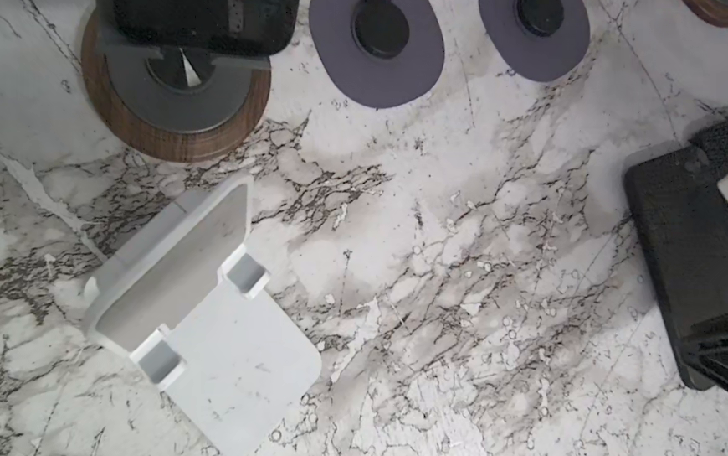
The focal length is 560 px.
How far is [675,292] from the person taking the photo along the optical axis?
0.380 meters

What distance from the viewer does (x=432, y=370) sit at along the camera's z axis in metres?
0.318

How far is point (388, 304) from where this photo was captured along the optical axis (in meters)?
0.314

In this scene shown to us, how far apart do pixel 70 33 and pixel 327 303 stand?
0.595 feet

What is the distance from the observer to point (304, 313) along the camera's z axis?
0.295m

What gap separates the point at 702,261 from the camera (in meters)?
0.393

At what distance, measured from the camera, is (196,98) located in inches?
11.05

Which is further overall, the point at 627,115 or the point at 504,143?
the point at 627,115

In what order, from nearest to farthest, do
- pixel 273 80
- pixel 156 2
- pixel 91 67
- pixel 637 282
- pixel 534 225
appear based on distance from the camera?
pixel 156 2 → pixel 91 67 → pixel 273 80 → pixel 534 225 → pixel 637 282

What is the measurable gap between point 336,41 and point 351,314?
0.145 m

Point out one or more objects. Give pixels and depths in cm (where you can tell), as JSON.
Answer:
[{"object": "empty white stand", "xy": [200, 314]}, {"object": "round wooden phone stand", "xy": [175, 106], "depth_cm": 27.6}]

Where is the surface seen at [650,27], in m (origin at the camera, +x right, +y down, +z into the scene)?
(0.205, -0.135, 0.421)

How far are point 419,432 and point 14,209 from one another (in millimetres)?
230

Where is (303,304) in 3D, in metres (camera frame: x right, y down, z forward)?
(-0.032, 0.039, 0.296)

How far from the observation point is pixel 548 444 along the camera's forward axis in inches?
13.36

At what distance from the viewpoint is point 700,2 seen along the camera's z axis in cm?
43.3

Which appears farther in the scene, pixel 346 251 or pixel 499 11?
pixel 499 11

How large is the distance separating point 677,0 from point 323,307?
349 mm
